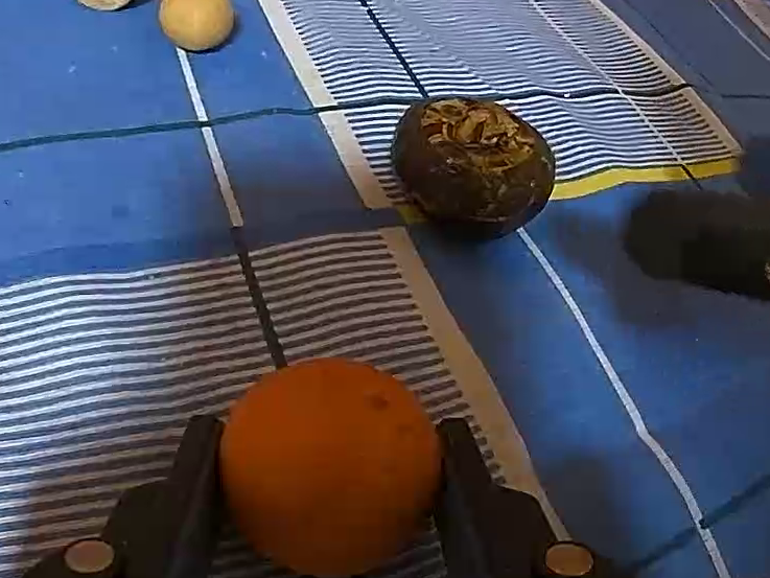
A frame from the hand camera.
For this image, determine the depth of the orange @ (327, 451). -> roughly 9.5cm
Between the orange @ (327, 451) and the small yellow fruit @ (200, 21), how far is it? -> roughly 15.4cm
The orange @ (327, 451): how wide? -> roughly 3.6cm
